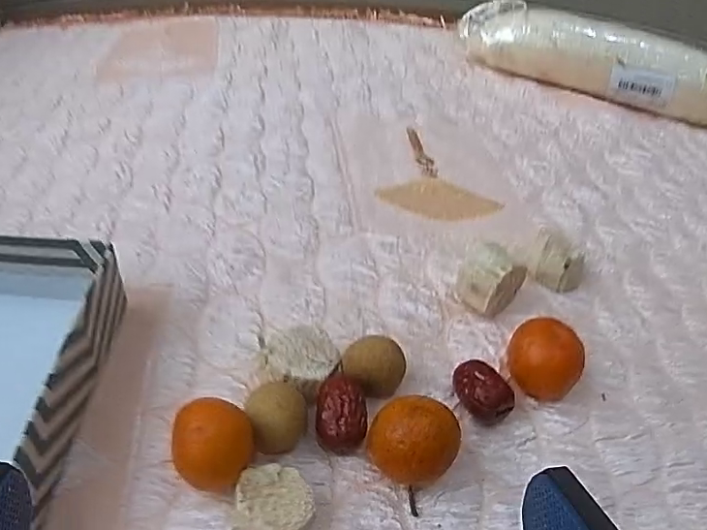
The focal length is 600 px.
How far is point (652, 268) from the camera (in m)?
0.296
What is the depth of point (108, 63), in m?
0.481
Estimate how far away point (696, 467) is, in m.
0.203
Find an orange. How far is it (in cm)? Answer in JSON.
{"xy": [544, 349], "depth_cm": 22.3}
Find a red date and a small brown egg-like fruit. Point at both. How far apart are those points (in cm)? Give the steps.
Red date: pixel (479, 384), depth ≈ 22.2 cm
Small brown egg-like fruit: pixel (372, 362), depth ≈ 22.9 cm
Offset in the image plane ≈ 4.3 cm
Depth offset = 22.9 - 22.2 = 0.7 cm
Straight-line distance = √(offset in the image plane² + depth offset²) = √(4.3² + 0.7²) = 4.4 cm
